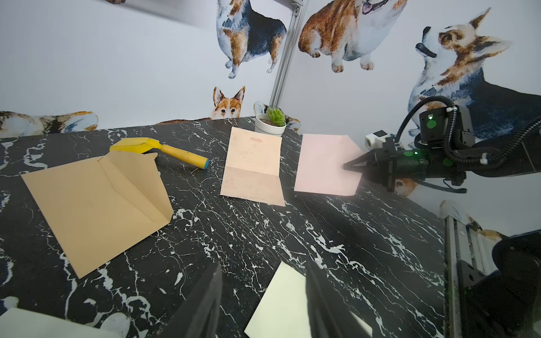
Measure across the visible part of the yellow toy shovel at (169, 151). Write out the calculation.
Actual span ≈ 19.0 cm
Edges: (118, 142), (208, 159)
Span in the image = √((208 − 118)² + (159 − 142)²) = 92 px
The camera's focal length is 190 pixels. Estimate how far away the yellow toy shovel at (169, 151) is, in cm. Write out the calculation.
Depth = focal length × actual span / span in the image = 190 × 19.0 / 92 = 39.2 cm
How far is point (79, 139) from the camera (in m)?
0.393
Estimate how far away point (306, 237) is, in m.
0.348
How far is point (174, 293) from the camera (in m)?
0.226
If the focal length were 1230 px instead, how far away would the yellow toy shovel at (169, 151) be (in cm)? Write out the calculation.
Depth = focal length × actual span / span in the image = 1230 × 19.0 / 92 = 254.0 cm
